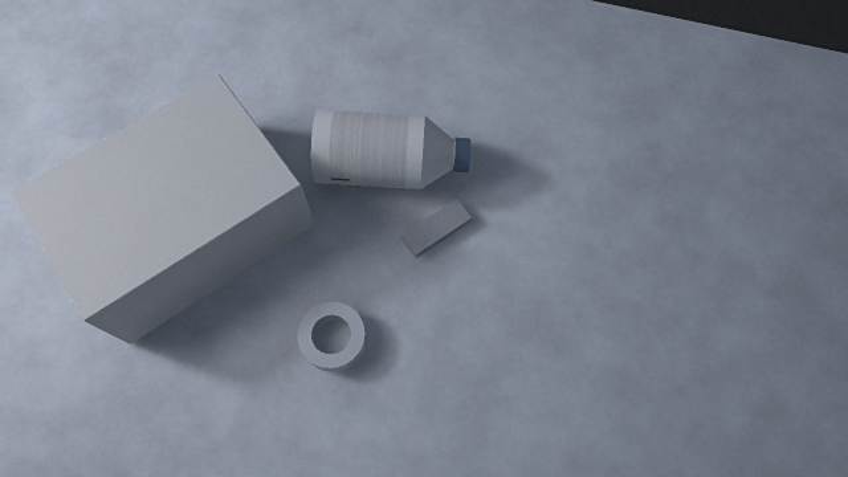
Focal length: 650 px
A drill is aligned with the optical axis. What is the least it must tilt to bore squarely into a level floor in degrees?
roughly 21°
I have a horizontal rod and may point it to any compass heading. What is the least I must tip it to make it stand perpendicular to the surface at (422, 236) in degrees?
roughly 90°
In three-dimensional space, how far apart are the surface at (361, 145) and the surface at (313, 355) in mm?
roughly 175 millimetres
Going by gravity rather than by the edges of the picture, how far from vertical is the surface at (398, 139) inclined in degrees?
roughly 79°
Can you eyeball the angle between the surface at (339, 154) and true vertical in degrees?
roughly 52°
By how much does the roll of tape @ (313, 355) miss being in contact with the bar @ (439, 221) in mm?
roughly 72 millimetres
